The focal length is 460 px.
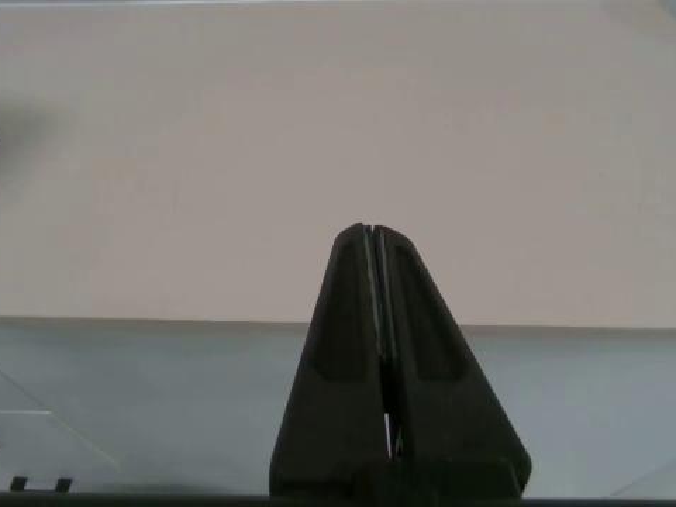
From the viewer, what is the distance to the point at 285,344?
0.39m

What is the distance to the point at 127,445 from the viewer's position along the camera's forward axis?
0.62 metres

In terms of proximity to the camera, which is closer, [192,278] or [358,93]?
[192,278]

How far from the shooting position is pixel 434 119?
52.3 cm

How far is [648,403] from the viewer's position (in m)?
0.44

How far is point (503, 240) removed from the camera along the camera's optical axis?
0.40m

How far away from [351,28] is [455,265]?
1.530ft

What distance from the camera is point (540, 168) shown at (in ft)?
1.52

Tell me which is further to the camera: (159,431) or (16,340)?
(159,431)

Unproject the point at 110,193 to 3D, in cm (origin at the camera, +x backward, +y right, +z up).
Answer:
(-45.4, -22.6, 6.0)

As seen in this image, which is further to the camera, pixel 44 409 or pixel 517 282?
pixel 44 409

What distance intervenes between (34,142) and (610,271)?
591mm

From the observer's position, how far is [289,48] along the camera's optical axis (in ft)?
2.11

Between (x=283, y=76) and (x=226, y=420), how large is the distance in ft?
1.42

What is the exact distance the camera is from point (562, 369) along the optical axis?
0.39 m

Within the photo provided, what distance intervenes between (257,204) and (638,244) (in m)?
0.34

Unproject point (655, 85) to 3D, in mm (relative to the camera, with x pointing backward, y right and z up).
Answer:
(-550, 381, 203)

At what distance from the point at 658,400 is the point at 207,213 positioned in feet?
1.51

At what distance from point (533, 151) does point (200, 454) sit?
578 millimetres

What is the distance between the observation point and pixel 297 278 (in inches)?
15.11

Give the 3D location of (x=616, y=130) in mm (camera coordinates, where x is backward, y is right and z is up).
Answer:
(-497, 301, 134)
